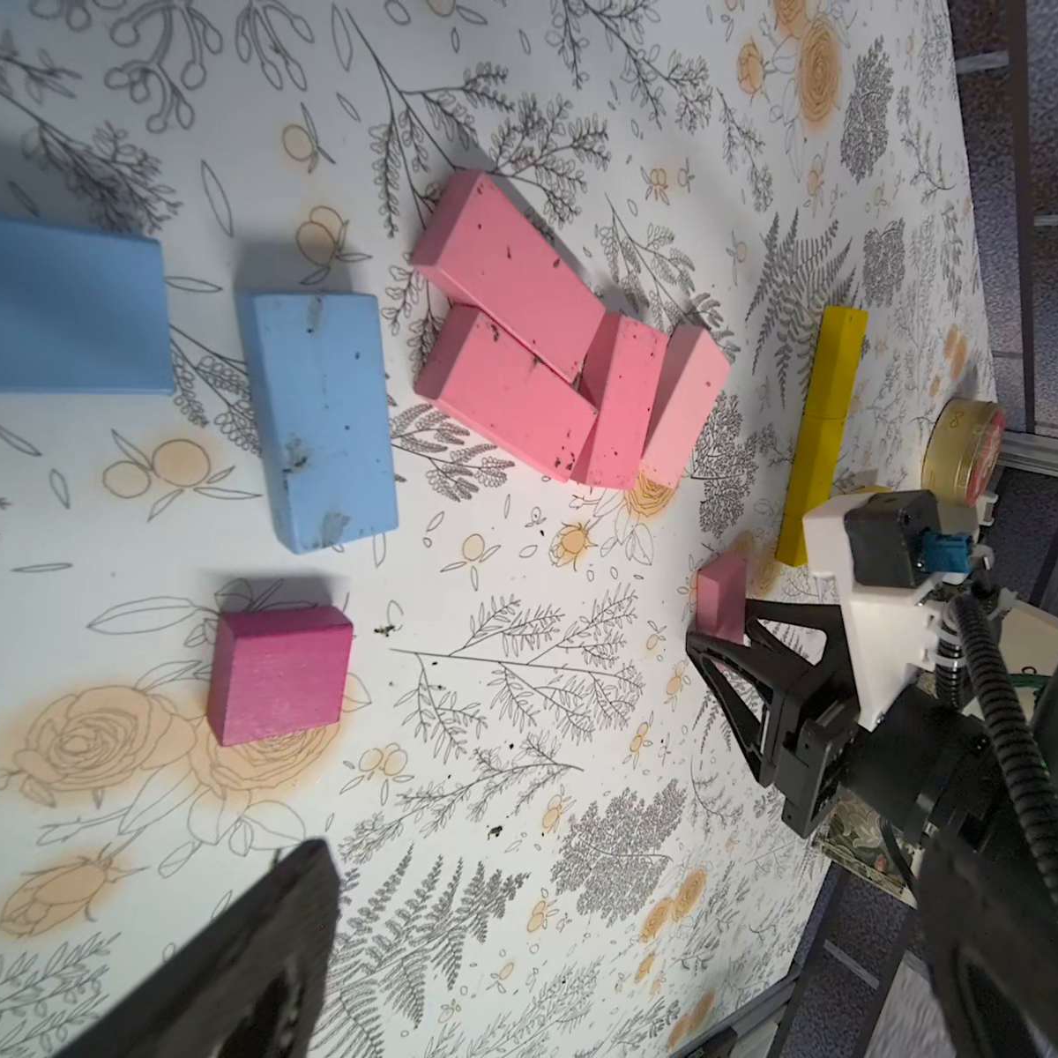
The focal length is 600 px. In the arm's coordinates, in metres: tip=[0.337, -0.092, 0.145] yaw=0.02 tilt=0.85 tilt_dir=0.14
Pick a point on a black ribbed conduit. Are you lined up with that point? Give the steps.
Black ribbed conduit: pixel (992, 681)
Going straight down, the gripper lands at: (312, 614)
Offset right in the image ≈ 0.109 m
Offset up in the image ≈ -0.010 m
Image right, in the arm's axes = (cos(yaw), sin(yaw)) = (cos(0.02), sin(0.02)) = (1.000, 0.020)
Image up, in the arm's axes = (-sin(yaw), cos(yaw)) = (-0.020, 1.000)
Move = offset right · image right + offset up · image up = 0.109 · (1.000, 0.020) + (-0.010) · (-0.020, 1.000) = (0.109, -0.008) m
New position = tip + move = (0.337, -0.092) + (0.109, -0.008) = (0.446, -0.100) m
Length of the move = √(0.109² + (-0.008)²) = 0.109 m
Lined up (within 0.02 m)? 0.109 ≥ 0.02, so no
